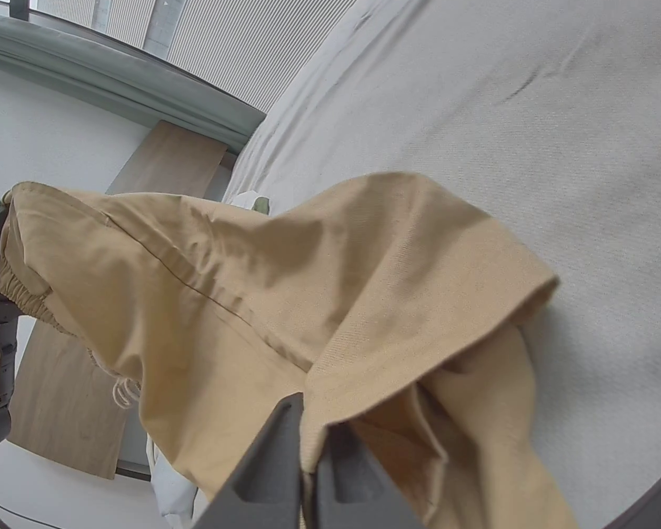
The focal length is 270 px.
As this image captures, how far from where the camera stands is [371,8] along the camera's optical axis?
0.452 metres

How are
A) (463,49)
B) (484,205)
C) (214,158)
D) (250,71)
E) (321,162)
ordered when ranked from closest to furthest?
(484,205) < (463,49) < (321,162) < (250,71) < (214,158)

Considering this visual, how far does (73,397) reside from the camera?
56.8 cm

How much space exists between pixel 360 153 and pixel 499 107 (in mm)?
143

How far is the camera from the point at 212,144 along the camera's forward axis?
4.097 feet

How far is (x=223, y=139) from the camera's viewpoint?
1247mm

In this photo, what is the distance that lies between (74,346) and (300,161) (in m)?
0.898

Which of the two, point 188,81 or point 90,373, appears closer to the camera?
point 90,373

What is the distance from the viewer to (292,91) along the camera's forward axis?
806mm

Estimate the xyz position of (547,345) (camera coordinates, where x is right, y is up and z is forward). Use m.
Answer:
(0.080, -0.030, 0.084)

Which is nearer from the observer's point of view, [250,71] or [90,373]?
[90,373]

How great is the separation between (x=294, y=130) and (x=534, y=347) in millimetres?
541

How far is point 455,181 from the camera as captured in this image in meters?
0.148

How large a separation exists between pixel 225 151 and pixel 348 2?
0.909 meters

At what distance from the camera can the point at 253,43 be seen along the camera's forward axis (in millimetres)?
940

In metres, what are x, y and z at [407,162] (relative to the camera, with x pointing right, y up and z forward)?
(0.058, 0.075, 0.191)

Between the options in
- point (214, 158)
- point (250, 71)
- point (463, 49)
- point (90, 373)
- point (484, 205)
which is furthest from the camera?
point (214, 158)

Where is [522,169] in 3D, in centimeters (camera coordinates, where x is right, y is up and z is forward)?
(9.4, 4.5, 11.4)

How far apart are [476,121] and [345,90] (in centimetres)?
27.8

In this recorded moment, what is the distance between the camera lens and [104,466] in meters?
0.540

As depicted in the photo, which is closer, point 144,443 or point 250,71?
point 144,443

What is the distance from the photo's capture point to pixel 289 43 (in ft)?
3.124

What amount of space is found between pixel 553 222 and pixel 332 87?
0.438m
